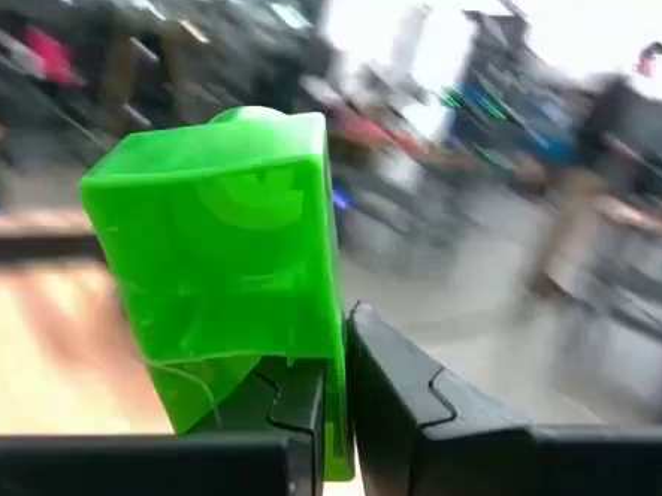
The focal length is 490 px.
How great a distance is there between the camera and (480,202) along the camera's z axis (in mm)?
3985

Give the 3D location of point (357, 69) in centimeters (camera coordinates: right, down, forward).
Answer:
(20.9, -143.9, 394.7)

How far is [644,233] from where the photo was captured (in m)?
2.80

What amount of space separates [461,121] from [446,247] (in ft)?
3.23

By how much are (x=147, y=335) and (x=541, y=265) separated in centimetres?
375.8

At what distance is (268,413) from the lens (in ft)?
0.20

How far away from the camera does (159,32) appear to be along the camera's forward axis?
12.437ft

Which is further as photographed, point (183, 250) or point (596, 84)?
point (596, 84)

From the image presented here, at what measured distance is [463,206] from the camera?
398.0 centimetres

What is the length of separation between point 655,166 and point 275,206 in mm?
3562

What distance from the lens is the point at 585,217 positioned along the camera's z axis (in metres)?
3.36

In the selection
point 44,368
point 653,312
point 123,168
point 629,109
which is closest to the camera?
point 123,168

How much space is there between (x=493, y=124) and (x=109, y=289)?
3.69m

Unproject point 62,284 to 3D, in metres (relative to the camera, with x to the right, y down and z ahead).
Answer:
(-0.299, 0.041, 0.517)

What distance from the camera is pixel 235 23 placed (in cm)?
388.9

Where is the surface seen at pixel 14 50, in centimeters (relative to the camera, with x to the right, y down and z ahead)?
(-230.2, -144.0, 334.9)

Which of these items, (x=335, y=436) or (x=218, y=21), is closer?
(x=335, y=436)

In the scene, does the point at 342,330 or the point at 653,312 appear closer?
the point at 342,330

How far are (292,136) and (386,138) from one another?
12.292 ft

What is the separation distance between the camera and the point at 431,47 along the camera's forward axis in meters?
3.78

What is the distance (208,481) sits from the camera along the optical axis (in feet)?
0.12

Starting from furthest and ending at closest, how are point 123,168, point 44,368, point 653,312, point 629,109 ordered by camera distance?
point 629,109
point 653,312
point 44,368
point 123,168

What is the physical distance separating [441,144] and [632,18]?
145.2 centimetres
